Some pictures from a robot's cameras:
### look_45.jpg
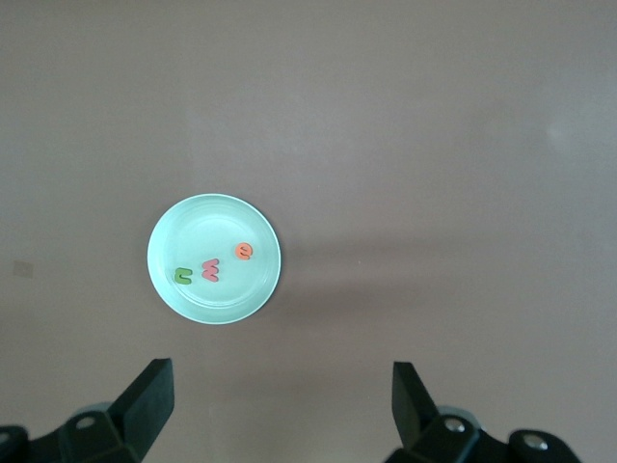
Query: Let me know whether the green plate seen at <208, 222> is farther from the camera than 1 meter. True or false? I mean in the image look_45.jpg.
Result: False.
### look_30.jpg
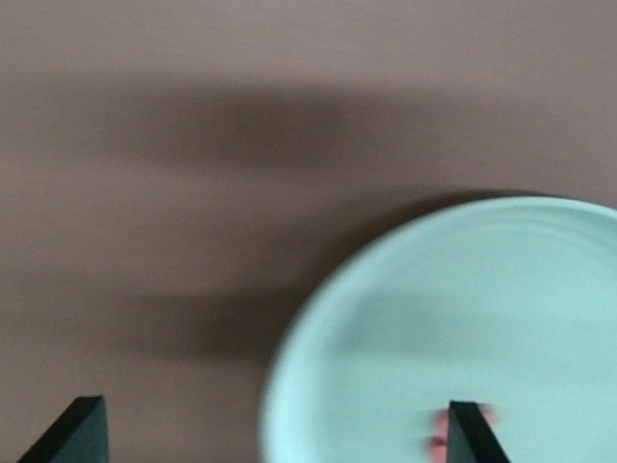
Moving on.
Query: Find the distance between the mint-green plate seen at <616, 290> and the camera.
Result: About 0.237 meters.
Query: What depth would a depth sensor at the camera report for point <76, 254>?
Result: About 0.241 meters.
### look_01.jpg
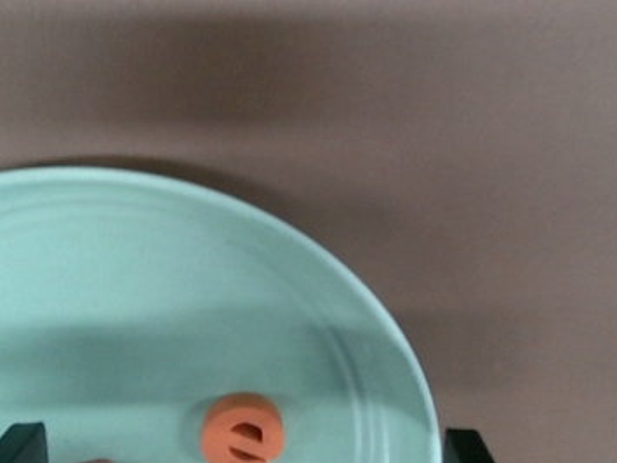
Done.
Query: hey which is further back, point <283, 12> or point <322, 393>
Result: Point <322, 393>.
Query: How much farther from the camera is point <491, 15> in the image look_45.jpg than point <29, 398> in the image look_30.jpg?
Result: 0.278 meters.
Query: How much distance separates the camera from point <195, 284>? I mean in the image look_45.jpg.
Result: About 0.578 meters.
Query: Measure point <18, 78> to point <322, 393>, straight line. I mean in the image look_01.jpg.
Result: About 0.126 meters.
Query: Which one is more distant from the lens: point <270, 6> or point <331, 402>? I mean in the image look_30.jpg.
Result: Point <331, 402>.
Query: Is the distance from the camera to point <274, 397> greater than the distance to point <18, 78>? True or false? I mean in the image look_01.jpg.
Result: True.
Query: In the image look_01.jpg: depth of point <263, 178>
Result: About 0.191 meters.
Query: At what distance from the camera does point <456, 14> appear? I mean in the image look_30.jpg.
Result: About 0.213 meters.
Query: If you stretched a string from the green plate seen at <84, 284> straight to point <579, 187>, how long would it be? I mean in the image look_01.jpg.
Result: About 0.147 meters.
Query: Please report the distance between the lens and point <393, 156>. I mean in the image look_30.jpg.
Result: About 0.228 meters.
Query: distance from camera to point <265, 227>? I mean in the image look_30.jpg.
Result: About 0.237 meters.
